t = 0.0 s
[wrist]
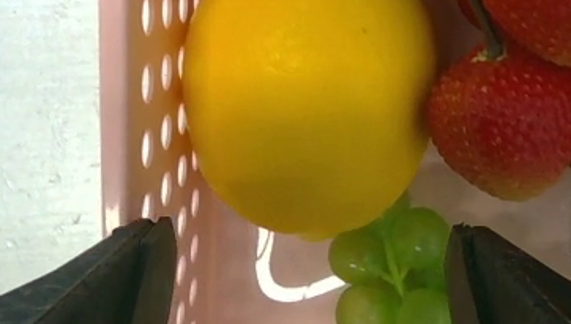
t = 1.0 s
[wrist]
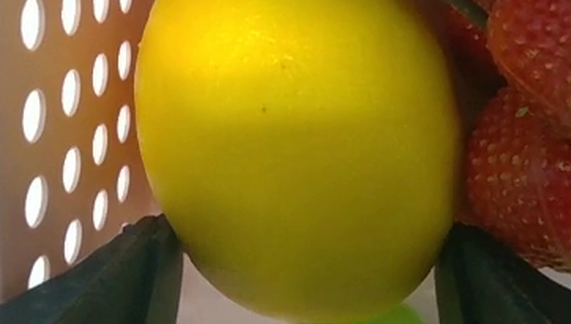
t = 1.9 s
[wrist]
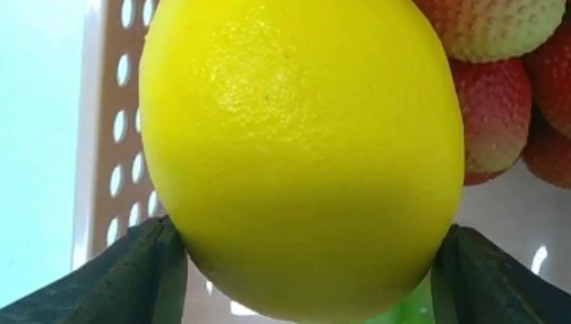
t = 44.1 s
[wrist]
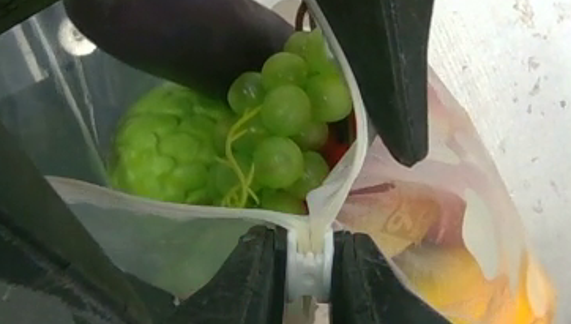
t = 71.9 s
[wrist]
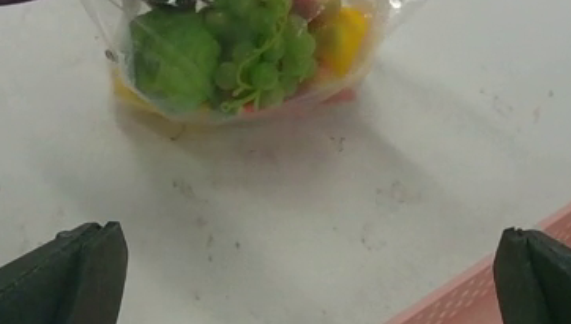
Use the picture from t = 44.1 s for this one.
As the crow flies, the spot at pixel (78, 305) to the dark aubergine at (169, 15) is 127 mm.
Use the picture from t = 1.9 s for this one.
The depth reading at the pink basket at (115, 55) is 172 mm.
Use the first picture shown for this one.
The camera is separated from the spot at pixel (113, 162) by 146 mm.
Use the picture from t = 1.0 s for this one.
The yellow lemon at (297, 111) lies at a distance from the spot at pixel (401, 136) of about 19 mm.
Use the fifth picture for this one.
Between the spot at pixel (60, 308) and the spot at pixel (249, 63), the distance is 345 mm.
